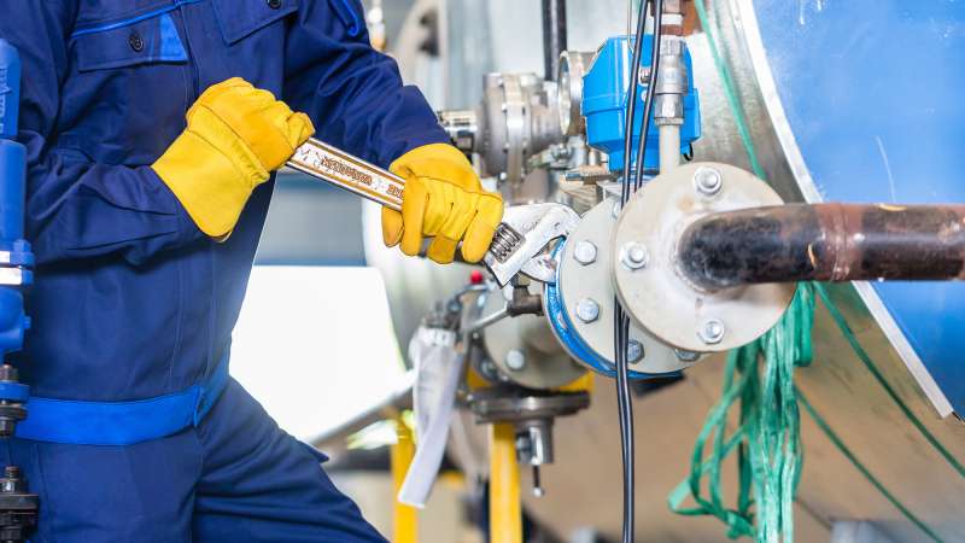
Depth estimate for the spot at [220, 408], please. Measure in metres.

2.195 metres

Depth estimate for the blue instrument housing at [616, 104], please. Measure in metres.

1.951 metres

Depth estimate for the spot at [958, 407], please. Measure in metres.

1.936 metres

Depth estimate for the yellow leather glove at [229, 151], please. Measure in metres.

1.918 metres

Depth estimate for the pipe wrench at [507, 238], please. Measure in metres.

1.971 metres

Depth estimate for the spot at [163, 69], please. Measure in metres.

2.067 metres

